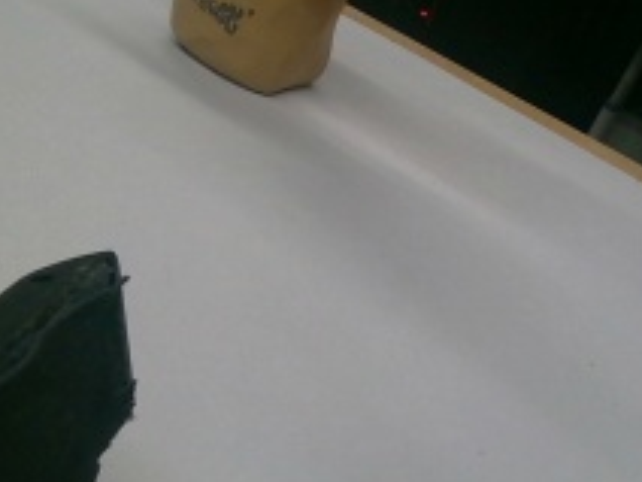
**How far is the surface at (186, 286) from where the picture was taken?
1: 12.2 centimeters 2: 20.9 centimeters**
2

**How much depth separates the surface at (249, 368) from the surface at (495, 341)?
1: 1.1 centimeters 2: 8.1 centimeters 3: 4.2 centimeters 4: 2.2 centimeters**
3

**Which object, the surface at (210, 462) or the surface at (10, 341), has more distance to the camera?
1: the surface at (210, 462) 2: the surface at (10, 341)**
1

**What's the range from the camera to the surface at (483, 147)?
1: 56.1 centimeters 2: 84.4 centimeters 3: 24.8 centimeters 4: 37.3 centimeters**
4

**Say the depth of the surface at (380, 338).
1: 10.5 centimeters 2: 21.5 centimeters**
2

